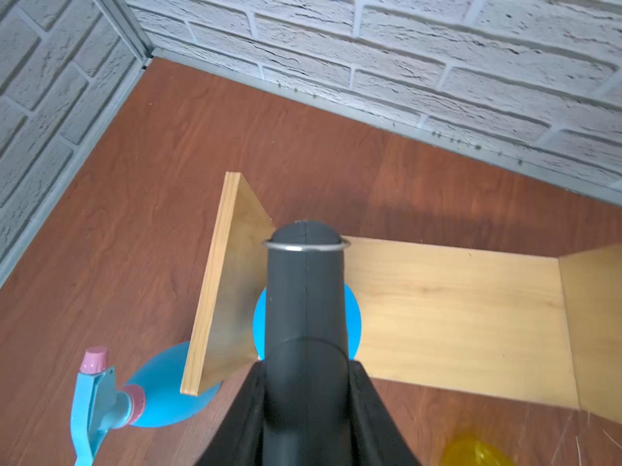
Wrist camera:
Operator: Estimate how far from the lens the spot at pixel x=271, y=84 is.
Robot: 506 mm, roughly.
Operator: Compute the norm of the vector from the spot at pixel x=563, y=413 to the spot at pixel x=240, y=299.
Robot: roughly 428 mm
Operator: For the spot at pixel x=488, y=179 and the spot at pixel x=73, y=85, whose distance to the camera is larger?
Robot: I think the spot at pixel x=73, y=85.
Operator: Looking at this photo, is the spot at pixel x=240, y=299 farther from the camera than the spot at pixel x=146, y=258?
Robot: No
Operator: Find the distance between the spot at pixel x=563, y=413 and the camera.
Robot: The depth is 338 mm.
